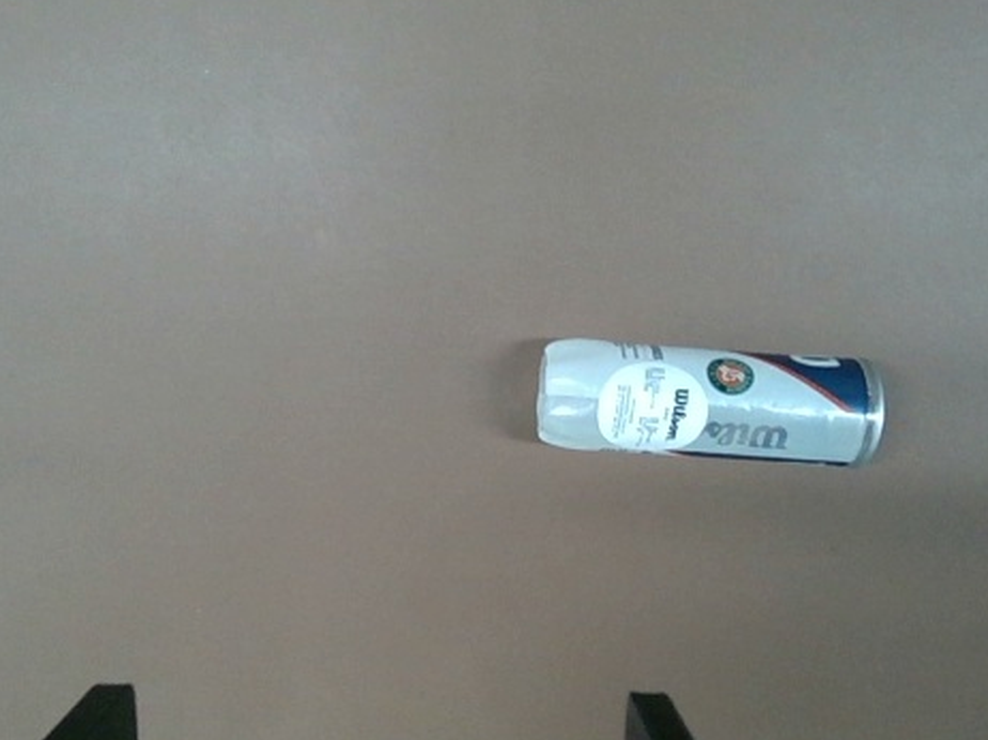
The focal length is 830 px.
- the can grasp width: 7.0 cm.
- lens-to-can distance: 53.1 cm.
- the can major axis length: 21.8 cm.
